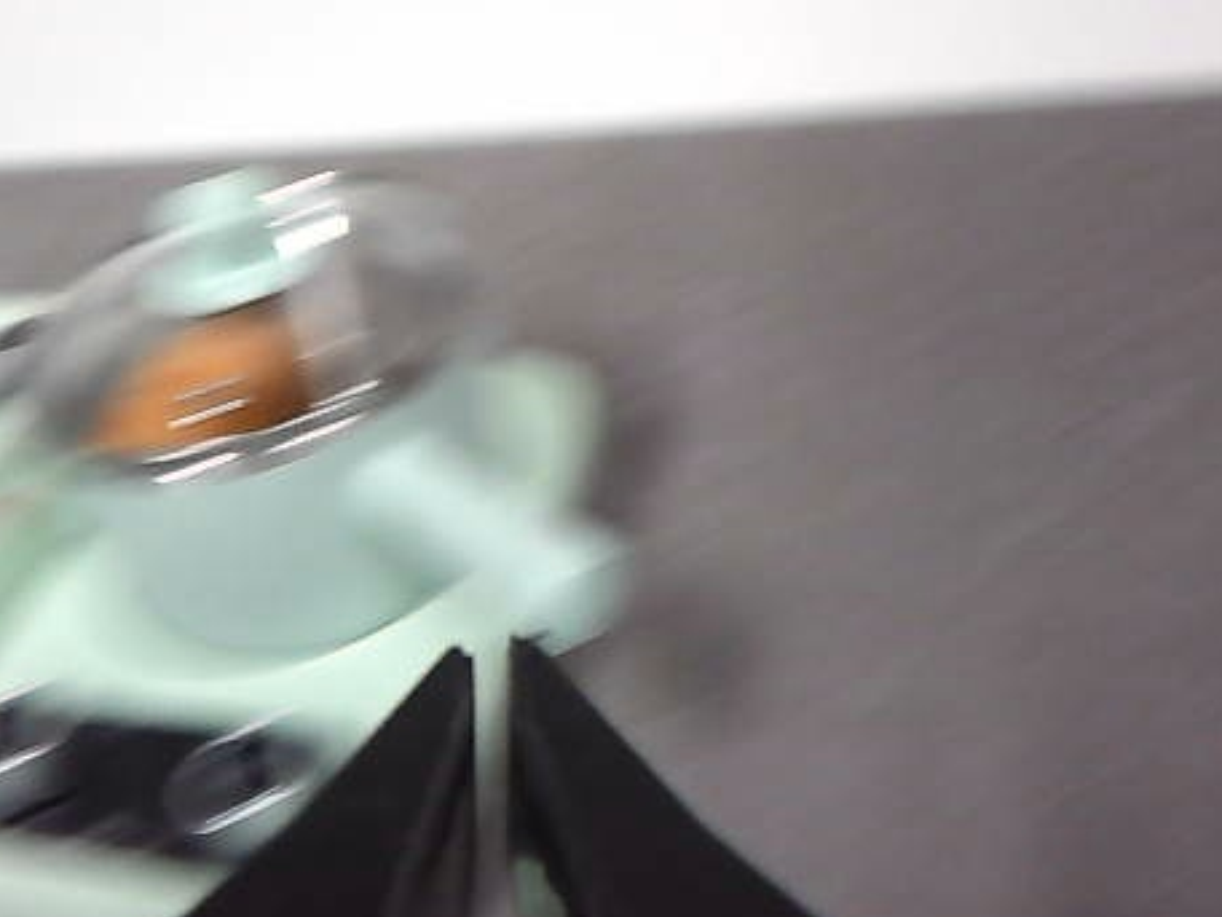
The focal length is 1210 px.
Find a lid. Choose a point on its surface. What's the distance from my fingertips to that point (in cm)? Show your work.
Where the fingertips would meet: at (494, 686), depth ~ 12.3 cm
Lid: at (277, 307), depth ~ 39.3 cm
Forward = object depth - fingertip depth = 39.3 - 12.3 = 27.0 cm
Right of the fingertips ~ -6.9 cm
Down from the fingertips ~ -5.9 cm
Distance = sqrt(forward**2 + right**2 + down**2) = sqrt(27.0**2 + (-6.9)**2 + (-5.9)**2) = 28.5 cm
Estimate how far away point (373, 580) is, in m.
0.39
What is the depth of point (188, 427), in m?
0.38
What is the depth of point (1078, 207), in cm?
60.8
